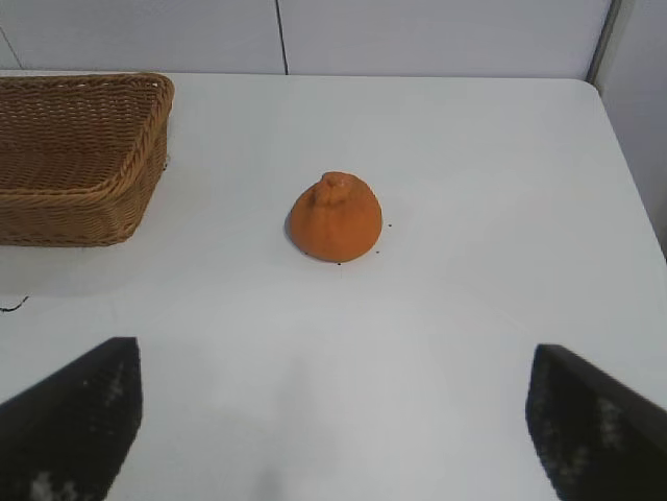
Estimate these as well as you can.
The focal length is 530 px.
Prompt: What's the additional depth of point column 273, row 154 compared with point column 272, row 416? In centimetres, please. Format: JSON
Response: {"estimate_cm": 20.6}

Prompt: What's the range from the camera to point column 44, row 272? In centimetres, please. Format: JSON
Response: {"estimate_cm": 47.7}

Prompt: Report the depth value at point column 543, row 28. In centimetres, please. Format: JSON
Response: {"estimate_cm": 64.5}

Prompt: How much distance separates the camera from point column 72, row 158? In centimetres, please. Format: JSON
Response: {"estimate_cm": 58.5}

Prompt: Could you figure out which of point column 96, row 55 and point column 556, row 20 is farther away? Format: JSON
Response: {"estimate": "point column 96, row 55"}

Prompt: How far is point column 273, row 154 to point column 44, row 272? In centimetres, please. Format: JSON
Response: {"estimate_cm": 24.9}

